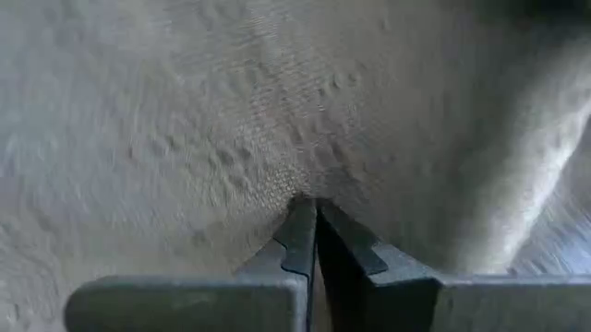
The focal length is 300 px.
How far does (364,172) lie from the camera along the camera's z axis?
0.351 ft

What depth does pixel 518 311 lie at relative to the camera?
3.5 centimetres

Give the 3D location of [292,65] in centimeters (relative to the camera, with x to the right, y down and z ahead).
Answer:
(-0.1, -3.3, 9.6)

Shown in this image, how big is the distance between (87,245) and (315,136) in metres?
0.077

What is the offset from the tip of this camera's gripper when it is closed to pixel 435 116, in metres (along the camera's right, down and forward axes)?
(0.042, -0.037, 0.001)

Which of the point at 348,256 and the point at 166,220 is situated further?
the point at 166,220

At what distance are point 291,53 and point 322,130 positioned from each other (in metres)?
0.027

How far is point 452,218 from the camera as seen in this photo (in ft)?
0.353

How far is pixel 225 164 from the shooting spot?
0.095 m

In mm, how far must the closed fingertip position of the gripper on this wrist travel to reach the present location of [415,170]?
38

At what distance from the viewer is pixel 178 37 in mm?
85

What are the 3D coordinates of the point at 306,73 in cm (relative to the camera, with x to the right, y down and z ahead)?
(0.4, -3.1, 9.8)

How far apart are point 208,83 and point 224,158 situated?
0.023 m

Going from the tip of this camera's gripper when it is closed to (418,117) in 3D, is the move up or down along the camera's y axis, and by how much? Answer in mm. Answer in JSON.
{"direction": "up", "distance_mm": 37}

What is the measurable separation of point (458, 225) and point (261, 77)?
8.6cm

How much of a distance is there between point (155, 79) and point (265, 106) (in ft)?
0.107

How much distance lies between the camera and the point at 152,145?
0.287 ft

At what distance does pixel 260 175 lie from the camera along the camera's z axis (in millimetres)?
98

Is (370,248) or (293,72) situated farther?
(293,72)

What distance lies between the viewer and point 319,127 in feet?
0.334

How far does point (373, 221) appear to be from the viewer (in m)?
0.107

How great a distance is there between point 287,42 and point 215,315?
8.3 centimetres

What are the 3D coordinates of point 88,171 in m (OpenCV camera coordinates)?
(-0.058, 0.001, 0.082)

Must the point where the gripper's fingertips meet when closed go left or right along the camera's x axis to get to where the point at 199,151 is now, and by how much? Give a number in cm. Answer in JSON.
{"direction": "left", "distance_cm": 4.0}
